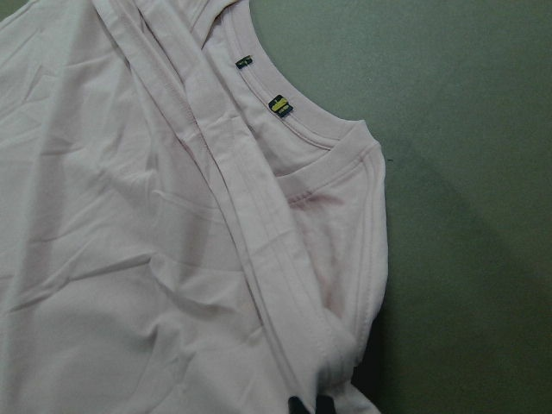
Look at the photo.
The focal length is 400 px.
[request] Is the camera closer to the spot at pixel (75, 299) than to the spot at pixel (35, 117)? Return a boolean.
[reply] True
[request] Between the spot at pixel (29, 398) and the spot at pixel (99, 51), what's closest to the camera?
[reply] The spot at pixel (29, 398)
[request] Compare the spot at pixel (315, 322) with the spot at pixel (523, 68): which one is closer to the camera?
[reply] The spot at pixel (315, 322)
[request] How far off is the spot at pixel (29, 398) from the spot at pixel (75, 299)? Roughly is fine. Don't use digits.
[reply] Sixty-seven millimetres
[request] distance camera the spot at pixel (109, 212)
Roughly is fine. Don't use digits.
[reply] Two hundred ninety-one millimetres
